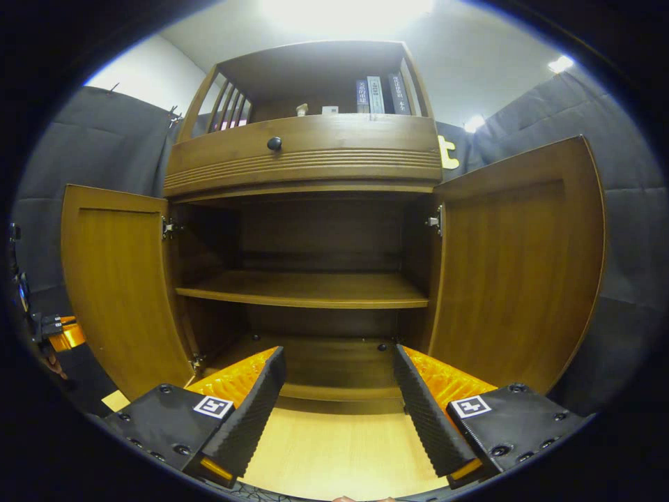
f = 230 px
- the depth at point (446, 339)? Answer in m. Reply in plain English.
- In camera coordinates, point (446, 339) has a depth of 0.290 m.
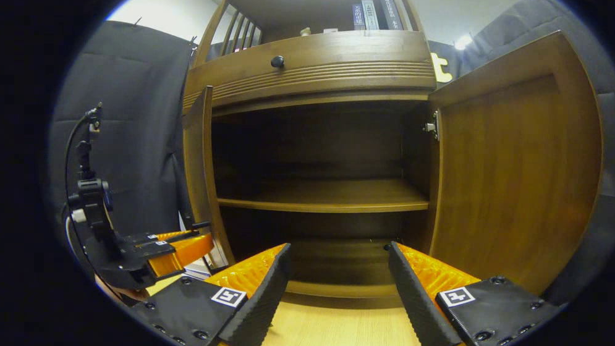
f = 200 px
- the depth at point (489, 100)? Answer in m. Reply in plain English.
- In camera coordinates, point (489, 100) has a depth of 0.123 m.
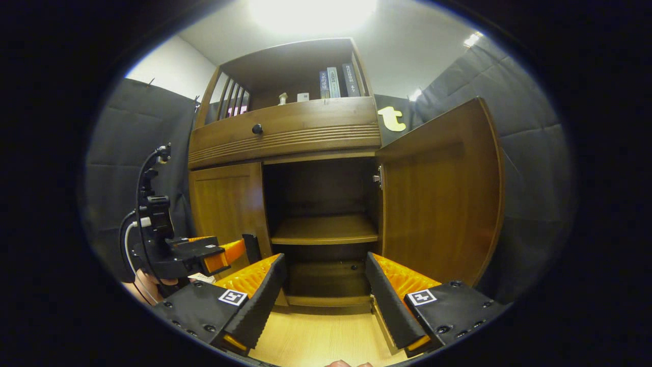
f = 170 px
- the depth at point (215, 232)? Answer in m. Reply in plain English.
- In camera coordinates, point (215, 232) has a depth of 0.371 m.
